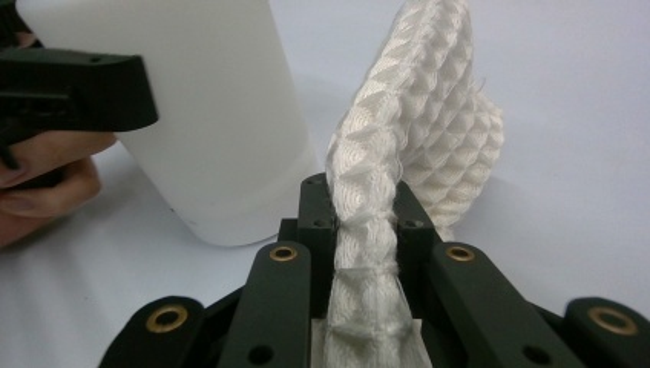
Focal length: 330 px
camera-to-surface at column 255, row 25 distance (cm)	12.7
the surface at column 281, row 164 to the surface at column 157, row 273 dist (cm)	9.1
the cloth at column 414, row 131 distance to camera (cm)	10.4
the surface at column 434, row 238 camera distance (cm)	7.9
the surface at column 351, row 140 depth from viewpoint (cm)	8.7
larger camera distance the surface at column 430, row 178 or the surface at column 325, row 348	surface at column 430, row 178
